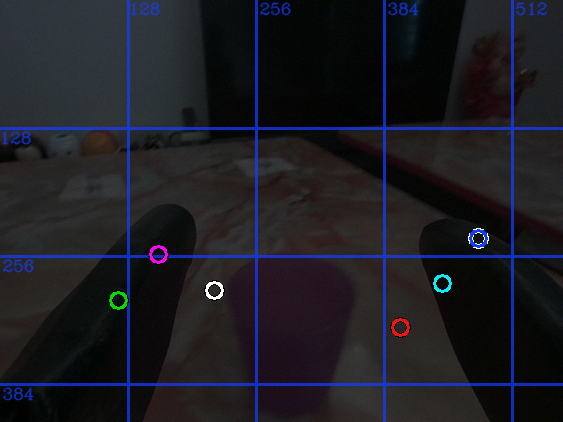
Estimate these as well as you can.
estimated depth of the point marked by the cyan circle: 0.090 m
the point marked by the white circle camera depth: 0.343 m
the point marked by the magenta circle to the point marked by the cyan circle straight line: 0.069 m
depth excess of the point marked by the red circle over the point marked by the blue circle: 0.218 m
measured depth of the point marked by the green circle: 0.062 m
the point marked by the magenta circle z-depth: 0.076 m
